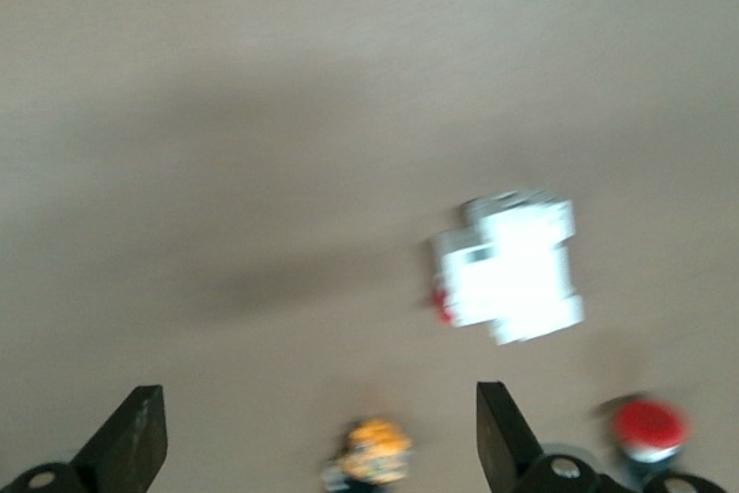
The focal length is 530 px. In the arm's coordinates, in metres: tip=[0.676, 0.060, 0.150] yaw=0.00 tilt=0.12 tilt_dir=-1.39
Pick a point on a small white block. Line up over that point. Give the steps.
Small white block: at (510, 266)
Spot straight below the gripper: (328, 241)
Error right in the picture ≈ 0.099 m
Error up in the picture ≈ -0.006 m
Picture right, in the arm's axes = (cos(yaw), sin(yaw)) = (cos(0.00), sin(0.00)) = (1.000, 0.000)
Picture up, in the arm's axes = (-sin(yaw), cos(yaw)) = (0.000, 1.000)
Move = error right × picture right + error up × picture up = 0.099 × (1.000, 0.000) + (-0.006) × (0.000, 1.000) = (0.099, -0.006) m
Target = tip + move = (0.676, 0.060) + (0.099, -0.006) = (0.775, 0.054) m
Length of the move = √(0.099² + (-0.006)²) = 0.099 m
Lined up before moving (within 0.02 m)? 0.099 ≥ 0.02, so no
